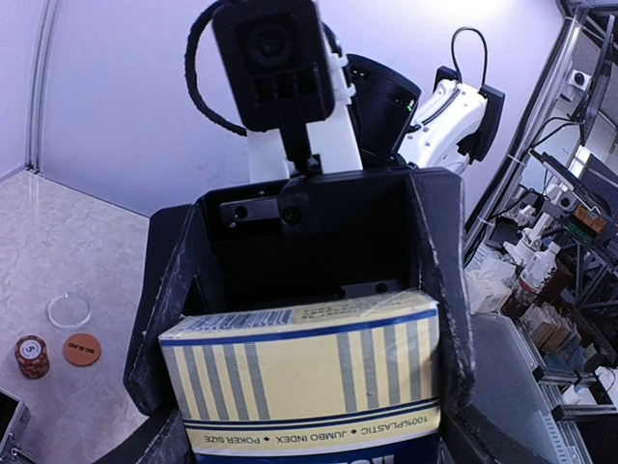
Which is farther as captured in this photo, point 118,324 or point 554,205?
point 554,205

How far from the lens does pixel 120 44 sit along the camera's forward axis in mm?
530

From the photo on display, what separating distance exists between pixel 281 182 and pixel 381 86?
0.118m

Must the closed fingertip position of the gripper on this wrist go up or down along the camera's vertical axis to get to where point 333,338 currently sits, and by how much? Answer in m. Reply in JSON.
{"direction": "up", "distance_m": 0.028}

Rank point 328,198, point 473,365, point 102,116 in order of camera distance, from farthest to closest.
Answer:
point 102,116
point 328,198
point 473,365

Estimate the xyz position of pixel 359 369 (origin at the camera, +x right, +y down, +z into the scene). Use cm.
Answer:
(1.1, 3.0, 7.1)

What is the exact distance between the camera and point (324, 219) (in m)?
0.130

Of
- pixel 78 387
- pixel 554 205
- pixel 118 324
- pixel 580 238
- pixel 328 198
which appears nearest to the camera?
pixel 328 198

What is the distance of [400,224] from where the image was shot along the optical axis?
0.425 ft

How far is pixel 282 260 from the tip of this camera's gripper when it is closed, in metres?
0.063

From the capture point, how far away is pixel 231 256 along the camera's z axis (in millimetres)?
143

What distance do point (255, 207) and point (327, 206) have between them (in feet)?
0.104

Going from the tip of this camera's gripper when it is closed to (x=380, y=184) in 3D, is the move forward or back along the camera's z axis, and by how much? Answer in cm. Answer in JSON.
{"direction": "forward", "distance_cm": 2.9}

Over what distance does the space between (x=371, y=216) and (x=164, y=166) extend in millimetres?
626

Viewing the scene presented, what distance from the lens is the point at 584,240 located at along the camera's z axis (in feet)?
7.605

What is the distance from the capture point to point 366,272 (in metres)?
0.140

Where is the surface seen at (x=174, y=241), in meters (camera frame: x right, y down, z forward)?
(-0.045, 0.003, 0.108)

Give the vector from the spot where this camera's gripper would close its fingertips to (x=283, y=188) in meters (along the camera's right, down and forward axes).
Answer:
(-0.011, -0.067, 0.033)

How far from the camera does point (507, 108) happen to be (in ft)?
1.832

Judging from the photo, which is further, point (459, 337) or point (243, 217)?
point (243, 217)

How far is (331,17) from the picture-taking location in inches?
20.01

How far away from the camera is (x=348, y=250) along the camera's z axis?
0.136 m

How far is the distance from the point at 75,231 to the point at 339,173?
0.552 metres

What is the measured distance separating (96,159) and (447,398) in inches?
31.25

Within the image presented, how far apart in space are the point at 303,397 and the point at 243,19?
0.349 ft

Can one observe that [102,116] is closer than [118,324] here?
No

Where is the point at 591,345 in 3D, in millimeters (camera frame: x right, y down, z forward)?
(2186, 877, 1911)
